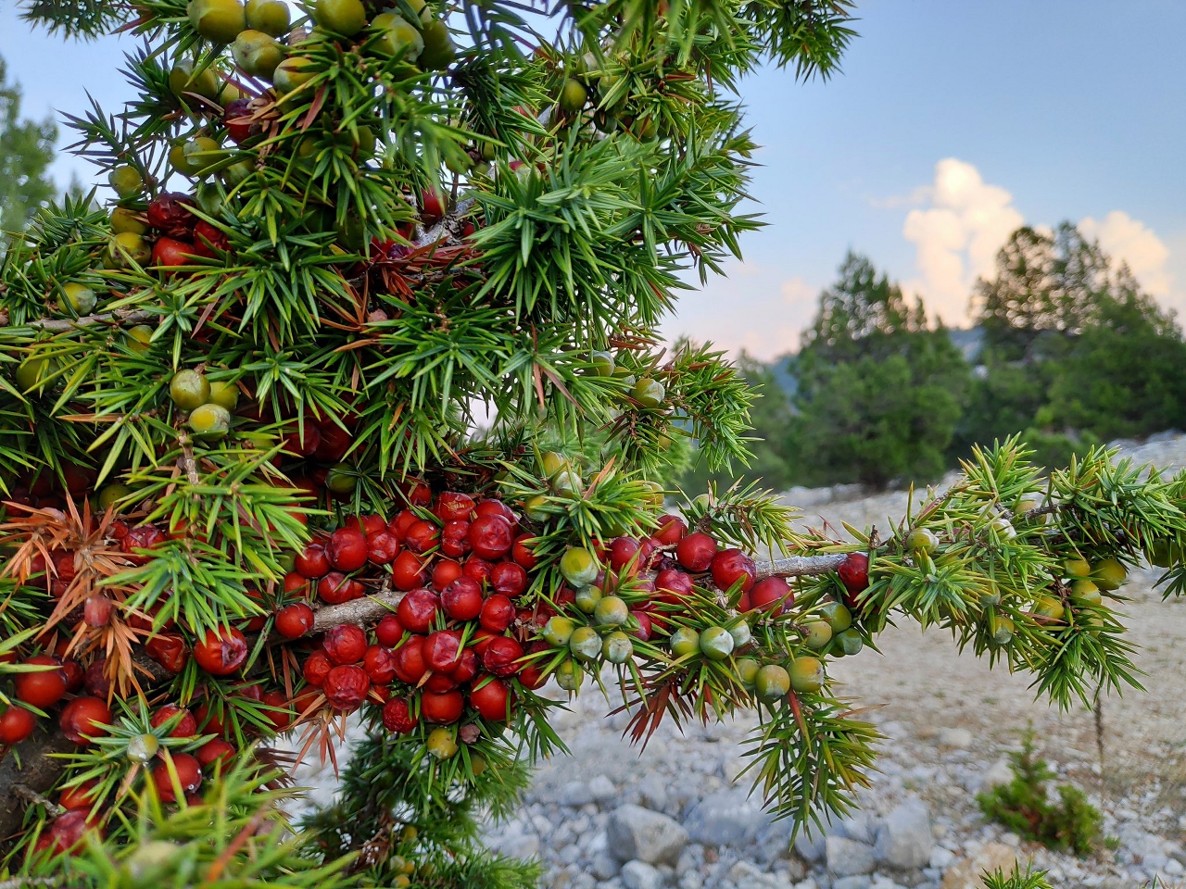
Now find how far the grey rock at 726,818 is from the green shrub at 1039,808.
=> Around 21.9 inches, point to point.
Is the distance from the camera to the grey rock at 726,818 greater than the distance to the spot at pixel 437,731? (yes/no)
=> yes
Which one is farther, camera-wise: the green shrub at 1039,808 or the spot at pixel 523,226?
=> It would be the green shrub at 1039,808.
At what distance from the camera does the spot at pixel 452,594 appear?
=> Looks like 22.2 inches.
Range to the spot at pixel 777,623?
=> The depth is 23.1 inches.
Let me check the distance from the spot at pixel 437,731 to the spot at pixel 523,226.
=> It comes to 13.3 inches.
